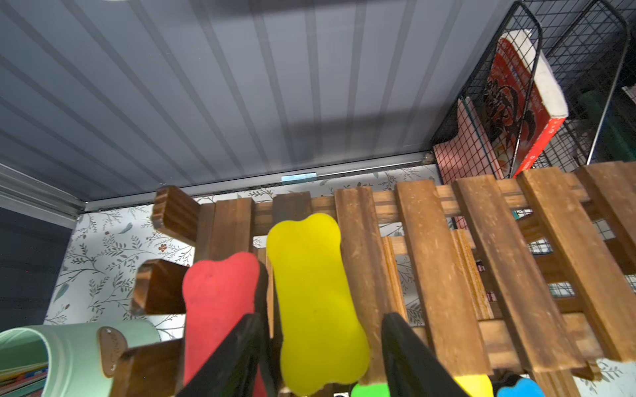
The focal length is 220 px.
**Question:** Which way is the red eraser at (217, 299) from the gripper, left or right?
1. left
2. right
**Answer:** 1. left

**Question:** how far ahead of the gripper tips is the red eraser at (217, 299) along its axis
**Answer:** 1.2 cm

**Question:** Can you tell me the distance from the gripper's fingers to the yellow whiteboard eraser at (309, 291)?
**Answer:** 1.4 cm

